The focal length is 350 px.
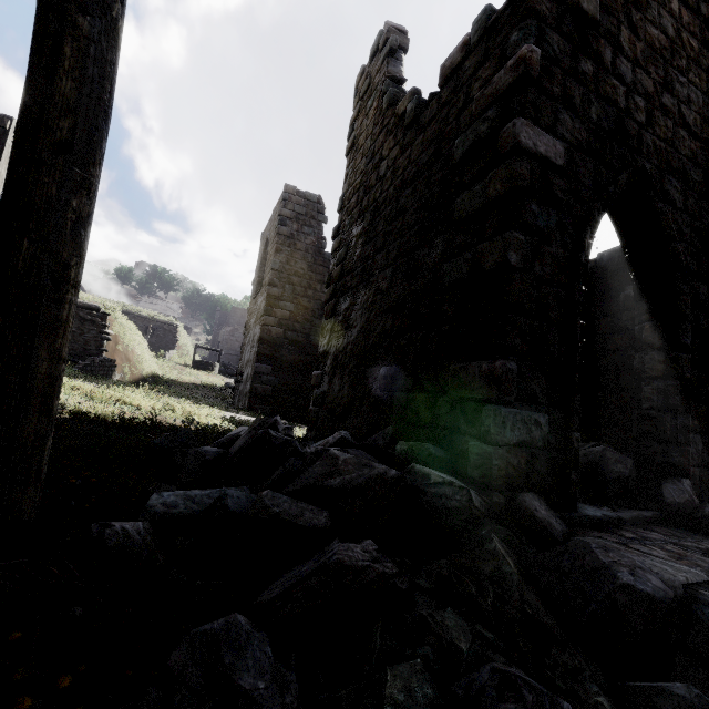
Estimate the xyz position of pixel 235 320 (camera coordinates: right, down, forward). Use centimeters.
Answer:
(-1794, -509, 5341)

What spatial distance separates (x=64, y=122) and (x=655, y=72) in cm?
679

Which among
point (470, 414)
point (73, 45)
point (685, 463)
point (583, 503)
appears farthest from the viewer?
point (685, 463)

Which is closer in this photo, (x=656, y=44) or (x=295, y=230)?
(x=656, y=44)

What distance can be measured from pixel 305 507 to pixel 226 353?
46276mm

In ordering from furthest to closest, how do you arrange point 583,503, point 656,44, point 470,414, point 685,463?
point 656,44
point 685,463
point 583,503
point 470,414

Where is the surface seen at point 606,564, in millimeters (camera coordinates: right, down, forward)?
(1645, 1371, 2314)

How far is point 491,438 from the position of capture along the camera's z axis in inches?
125

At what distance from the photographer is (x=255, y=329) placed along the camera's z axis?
1650cm

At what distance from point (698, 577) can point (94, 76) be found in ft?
16.5

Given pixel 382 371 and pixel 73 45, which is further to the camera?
pixel 382 371

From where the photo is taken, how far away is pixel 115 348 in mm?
15703

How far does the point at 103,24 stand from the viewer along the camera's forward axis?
222 cm

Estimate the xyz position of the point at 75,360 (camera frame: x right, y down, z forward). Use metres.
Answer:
(-10.50, 0.23, 13.36)

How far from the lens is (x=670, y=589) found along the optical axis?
7.27ft

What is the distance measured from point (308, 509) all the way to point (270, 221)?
18.9m

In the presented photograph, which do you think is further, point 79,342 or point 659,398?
point 79,342

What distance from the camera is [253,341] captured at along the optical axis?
53.9 feet

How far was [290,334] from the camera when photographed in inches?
619

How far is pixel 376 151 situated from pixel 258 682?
8339mm

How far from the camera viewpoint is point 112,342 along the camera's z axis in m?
15.4

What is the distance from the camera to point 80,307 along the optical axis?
14.8 metres

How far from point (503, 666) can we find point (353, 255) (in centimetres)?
703
